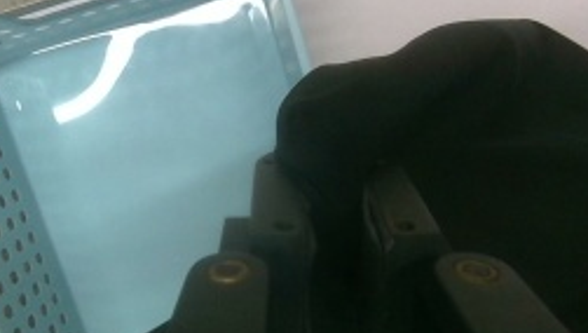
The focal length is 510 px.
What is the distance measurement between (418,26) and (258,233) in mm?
297

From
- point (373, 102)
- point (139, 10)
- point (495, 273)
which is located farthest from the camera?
point (139, 10)

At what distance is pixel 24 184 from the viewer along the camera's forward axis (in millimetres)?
333

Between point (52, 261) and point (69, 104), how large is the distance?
4.25 inches

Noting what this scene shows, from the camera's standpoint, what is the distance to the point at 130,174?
343mm

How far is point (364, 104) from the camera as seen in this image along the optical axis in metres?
0.117

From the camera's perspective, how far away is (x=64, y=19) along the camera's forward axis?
29.0cm

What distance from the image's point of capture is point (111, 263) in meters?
0.353

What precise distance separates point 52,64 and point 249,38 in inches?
5.13

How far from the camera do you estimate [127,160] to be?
1.119ft

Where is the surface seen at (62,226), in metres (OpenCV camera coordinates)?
(-0.161, 0.041, 0.345)

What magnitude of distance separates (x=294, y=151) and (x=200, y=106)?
0.243 metres

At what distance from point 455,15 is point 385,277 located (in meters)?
0.306

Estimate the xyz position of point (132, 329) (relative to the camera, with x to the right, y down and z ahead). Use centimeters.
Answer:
(-11.7, 11.8, 36.4)

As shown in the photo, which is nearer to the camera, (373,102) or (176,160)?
(373,102)

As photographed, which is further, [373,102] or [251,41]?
[251,41]

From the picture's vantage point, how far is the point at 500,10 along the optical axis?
0.347 m

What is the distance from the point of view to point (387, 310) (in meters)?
0.081

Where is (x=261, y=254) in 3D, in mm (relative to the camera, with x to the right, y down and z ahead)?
(-5, 14, 81)

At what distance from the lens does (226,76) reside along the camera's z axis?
337mm

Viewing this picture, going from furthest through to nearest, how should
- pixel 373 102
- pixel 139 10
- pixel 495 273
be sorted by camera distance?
pixel 139 10 > pixel 373 102 > pixel 495 273

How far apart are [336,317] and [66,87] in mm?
293

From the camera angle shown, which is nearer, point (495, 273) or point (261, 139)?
point (495, 273)
